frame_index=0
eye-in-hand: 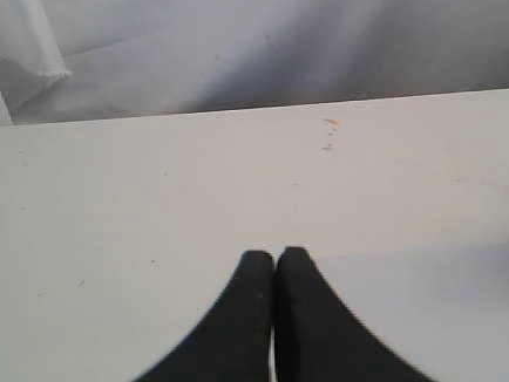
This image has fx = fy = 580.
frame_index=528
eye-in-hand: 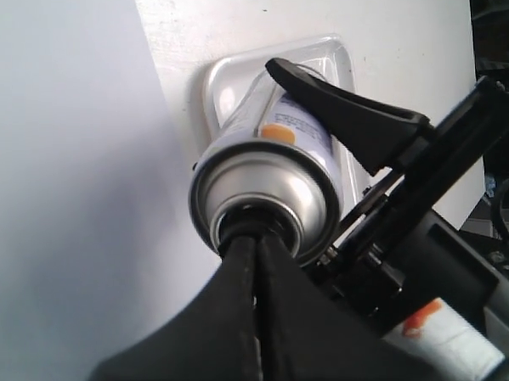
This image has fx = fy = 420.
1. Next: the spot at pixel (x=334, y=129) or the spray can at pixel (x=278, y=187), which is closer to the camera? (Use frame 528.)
the spray can at pixel (x=278, y=187)
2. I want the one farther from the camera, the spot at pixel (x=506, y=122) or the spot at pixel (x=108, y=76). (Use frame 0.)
the spot at pixel (x=108, y=76)
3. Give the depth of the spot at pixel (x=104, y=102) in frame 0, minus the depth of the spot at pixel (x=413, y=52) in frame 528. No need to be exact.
13 inches
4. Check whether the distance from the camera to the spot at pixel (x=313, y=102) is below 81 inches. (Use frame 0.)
yes
